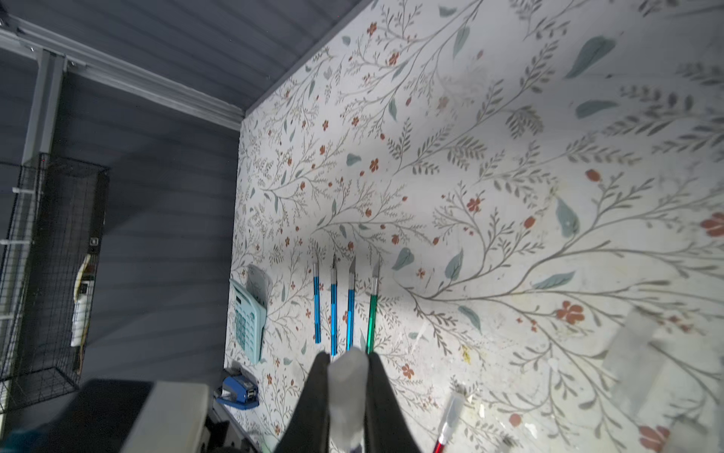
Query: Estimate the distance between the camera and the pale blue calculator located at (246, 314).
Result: 53.6 cm
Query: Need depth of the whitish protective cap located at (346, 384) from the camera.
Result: 8.0 cm
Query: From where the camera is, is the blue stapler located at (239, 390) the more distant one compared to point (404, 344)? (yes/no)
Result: yes
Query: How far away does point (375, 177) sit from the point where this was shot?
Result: 34.2 cm
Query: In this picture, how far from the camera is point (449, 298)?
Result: 25.5 cm
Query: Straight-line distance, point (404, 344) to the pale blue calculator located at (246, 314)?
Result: 37.8 cm
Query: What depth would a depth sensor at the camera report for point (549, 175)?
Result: 20.6 cm
